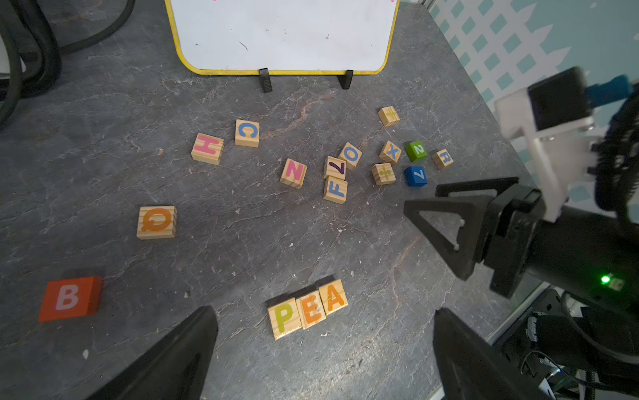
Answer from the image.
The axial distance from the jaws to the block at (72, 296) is 70 mm.
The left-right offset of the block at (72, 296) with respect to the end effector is 211 mm to the left.
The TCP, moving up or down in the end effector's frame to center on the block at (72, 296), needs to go 70 mm down.
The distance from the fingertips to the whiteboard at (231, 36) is 331 mm.
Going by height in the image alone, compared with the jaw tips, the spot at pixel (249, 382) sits lower.
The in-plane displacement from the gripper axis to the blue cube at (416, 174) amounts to 160 mm to the right and 56 mm down.
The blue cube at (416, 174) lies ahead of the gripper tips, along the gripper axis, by 291 mm.
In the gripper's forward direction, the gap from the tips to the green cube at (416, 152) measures 326 mm.
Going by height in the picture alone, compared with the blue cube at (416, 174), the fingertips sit lower.
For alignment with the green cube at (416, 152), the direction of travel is right.
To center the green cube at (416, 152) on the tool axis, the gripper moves 168 mm to the right and 30 mm down.
